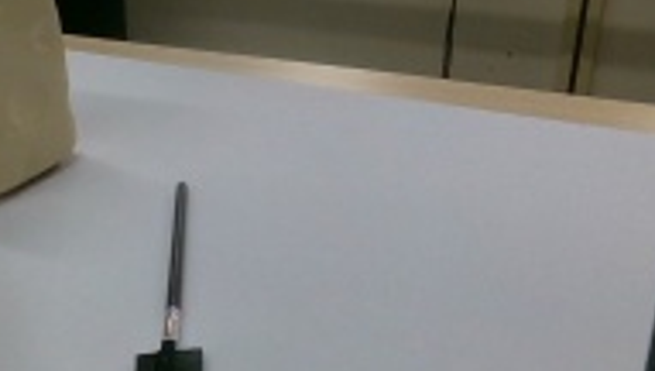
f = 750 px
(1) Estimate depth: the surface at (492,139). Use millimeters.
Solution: 440 millimeters.
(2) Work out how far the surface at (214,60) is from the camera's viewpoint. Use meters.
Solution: 0.653 meters.
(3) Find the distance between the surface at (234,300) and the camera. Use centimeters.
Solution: 30.1 centimeters.
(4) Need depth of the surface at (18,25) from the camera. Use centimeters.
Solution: 35.9 centimeters.
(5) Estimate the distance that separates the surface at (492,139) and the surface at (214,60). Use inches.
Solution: 11.7 inches.
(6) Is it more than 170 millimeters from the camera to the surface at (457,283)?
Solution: Yes.
